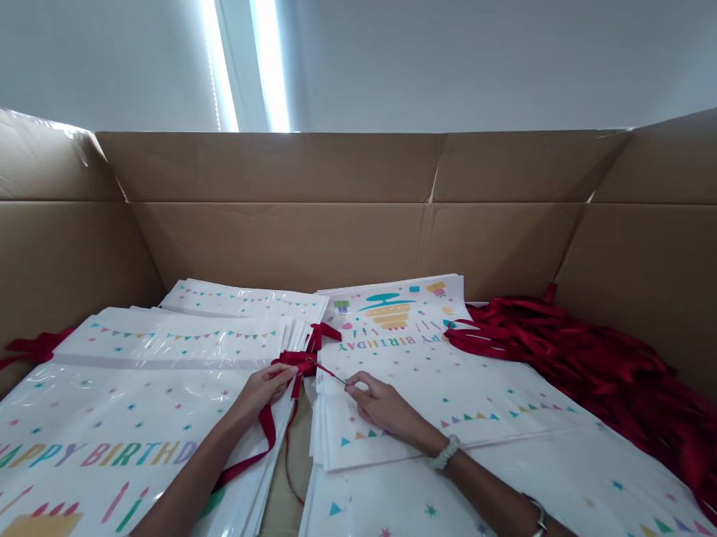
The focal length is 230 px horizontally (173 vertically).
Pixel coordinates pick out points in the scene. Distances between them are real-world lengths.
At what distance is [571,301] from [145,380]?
0.972m

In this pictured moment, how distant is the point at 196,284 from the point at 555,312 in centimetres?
93.0

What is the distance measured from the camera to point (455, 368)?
466mm

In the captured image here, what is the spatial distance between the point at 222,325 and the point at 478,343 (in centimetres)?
58.6

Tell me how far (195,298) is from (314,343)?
352mm

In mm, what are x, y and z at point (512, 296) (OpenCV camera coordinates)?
(445, 107, 686)

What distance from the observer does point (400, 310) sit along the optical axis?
26.45 inches

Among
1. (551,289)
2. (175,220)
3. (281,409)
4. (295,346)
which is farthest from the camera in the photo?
(551,289)

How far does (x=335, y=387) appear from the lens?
0.400 meters

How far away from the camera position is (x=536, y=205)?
0.563m

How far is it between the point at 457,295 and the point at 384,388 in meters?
0.423

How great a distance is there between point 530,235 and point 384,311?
0.455 meters

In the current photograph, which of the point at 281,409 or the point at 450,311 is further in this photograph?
the point at 450,311

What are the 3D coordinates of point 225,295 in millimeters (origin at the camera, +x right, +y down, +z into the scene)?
(-351, 94, 605)

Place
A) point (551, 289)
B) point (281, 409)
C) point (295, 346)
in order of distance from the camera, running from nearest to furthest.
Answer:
point (281, 409) → point (295, 346) → point (551, 289)

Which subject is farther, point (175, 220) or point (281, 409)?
point (175, 220)

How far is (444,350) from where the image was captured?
1.736ft

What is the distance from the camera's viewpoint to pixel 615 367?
1.412ft

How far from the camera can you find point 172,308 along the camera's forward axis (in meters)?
0.568

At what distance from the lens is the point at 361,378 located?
371 mm

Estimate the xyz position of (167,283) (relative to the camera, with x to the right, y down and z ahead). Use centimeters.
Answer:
(-53.6, 5.8, 64.2)

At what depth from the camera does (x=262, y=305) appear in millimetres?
593
